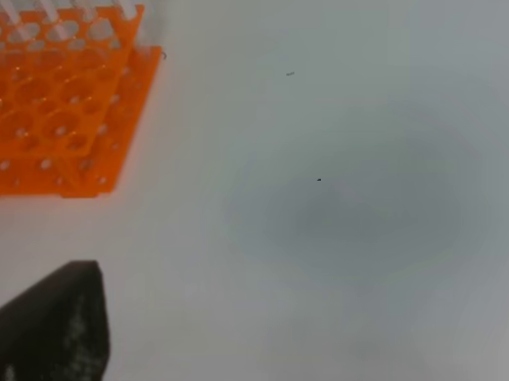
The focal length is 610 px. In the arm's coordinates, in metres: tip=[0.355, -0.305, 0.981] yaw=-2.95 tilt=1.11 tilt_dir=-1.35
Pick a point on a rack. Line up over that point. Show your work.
Rack: at (66, 123)
Spot straight below the gripper: below the picture
Offset right in the picture ≈ -0.209 m
Offset up in the picture ≈ 0.268 m
Picture right, in the arm's axes = (cos(yaw), sin(yaw)) = (cos(-2.95), sin(-2.95)) = (-0.982, -0.190)
Picture up, in the arm's axes = (-sin(yaw), cos(yaw)) = (0.190, -0.982)
Move = offset right × picture right + offset up × picture up = -0.209 × (-0.982, -0.190) + 0.268 × (0.190, -0.982) = (0.256, -0.223) m
Target = tip + move = (0.355, -0.305) + (0.256, -0.223) = (0.611, -0.528) m
Length of the move = √(0.256² + (-0.223)²) = 0.340 m
Lined up before the move (within 0.02 m)? 0.340 ≥ 0.02, so no
